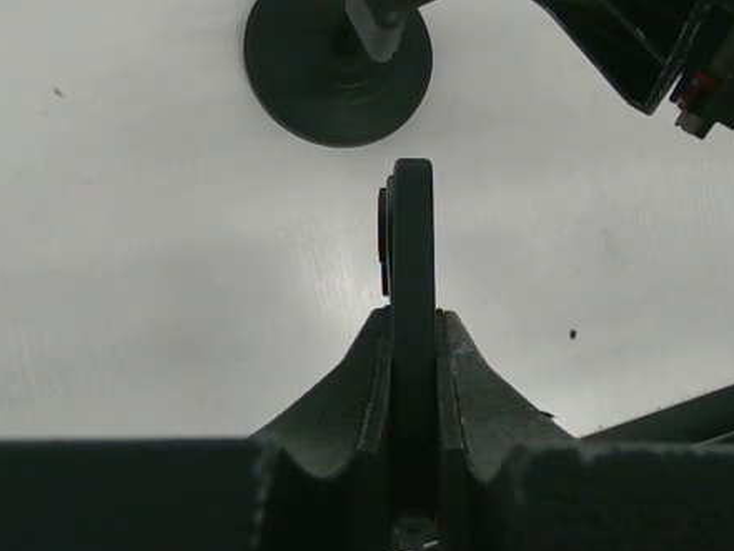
measured depth of point (202, 37) (inches): 14.9
spatial distance point (428, 515) to point (302, 32) (inches): 12.7
point (45, 172) camera range (inches): 14.3
point (593, 79) camera distance (inches): 16.5
camera proximity point (302, 32) vs point (381, 412): point (381, 412)
